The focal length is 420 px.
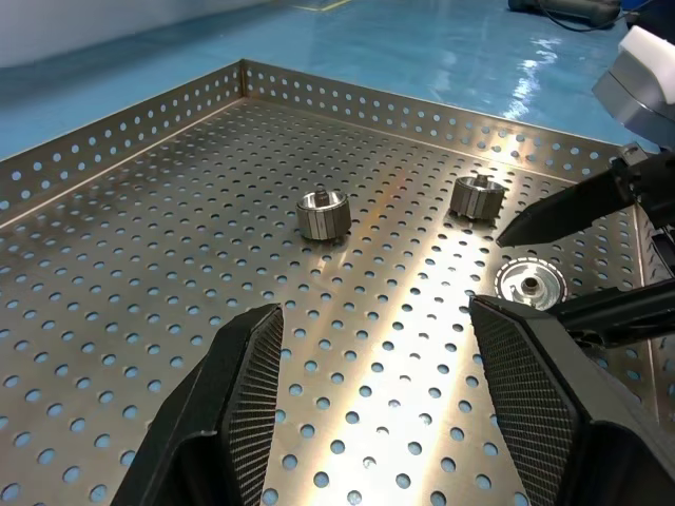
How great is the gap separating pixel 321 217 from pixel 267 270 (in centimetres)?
4.8

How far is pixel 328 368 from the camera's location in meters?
0.21

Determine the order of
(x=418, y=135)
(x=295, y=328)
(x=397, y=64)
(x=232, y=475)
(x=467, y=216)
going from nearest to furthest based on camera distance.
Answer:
(x=232, y=475) → (x=295, y=328) → (x=467, y=216) → (x=418, y=135) → (x=397, y=64)

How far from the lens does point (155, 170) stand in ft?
1.06

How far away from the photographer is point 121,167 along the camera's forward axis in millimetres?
325

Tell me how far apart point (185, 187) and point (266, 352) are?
25.2 centimetres

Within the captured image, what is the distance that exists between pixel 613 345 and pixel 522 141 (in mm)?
219

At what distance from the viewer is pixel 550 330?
0.08 metres

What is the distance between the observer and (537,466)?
73 millimetres

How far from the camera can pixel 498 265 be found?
26.3cm

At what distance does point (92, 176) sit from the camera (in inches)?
12.63

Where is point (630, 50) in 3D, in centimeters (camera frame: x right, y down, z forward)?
(12.9, -9.1, 18.0)

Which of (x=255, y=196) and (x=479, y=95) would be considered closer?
(x=255, y=196)

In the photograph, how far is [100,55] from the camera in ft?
1.77

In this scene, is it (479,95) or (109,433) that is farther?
(479,95)

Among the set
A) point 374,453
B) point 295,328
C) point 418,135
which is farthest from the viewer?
point 418,135

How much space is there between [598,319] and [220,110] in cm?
38.1

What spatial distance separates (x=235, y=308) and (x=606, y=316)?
0.18 metres

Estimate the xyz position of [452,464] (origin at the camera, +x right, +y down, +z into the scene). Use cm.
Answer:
(5.0, 9.0, 17.8)

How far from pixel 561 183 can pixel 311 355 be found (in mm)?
267

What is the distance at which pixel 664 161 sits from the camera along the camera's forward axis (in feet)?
0.63

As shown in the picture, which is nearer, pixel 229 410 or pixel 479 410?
pixel 229 410

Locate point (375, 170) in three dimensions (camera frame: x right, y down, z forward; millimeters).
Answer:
(32, -70, 341)
